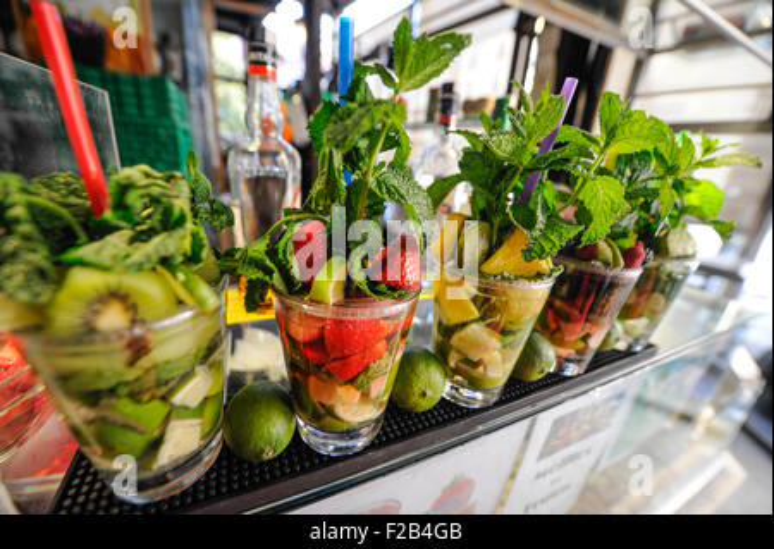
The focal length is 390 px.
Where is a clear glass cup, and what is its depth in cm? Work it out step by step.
Position in the image: (141, 400)
Endpoints: (23, 333), (219, 446)
Span in the image = sqrt((219 - 23)**2 + (446 - 333)**2) = 226 px
True span ~ 10.7 cm
Distance from the camera = focal length * true span / span in the image = 390 * 10.7 / 226 = 18.5 cm
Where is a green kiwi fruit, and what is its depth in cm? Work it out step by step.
Position in the image: (107, 302)
Endpoints: (47, 308), (172, 293)
Span in the image = sqrt((172 - 47)**2 + (308 - 293)**2) = 126 px
True span ~ 5.3 cm
Distance from the camera = focal length * true span / span in the image = 390 * 5.3 / 126 = 16.4 cm
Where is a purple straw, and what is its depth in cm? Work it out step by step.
Position in the image: (549, 138)
Endpoints: (523, 202), (575, 78)
Span in the image = sqrt((575 - 523)**2 + (202 - 78)**2) = 134 px
True span ~ 8.8 cm
Distance from the camera = focal length * true span / span in the image = 390 * 8.8 / 134 = 25.6 cm
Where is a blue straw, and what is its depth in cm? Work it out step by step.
Position in the image: (346, 64)
Endpoints: (346, 18), (346, 183)
Span in the image = 183 - 18 = 165 px
True span ~ 9.7 cm
Distance from the camera = focal length * true span / span in the image = 390 * 9.7 / 165 = 22.9 cm
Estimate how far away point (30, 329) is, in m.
0.159
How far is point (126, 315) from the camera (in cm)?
16.8
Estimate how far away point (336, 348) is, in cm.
21.6
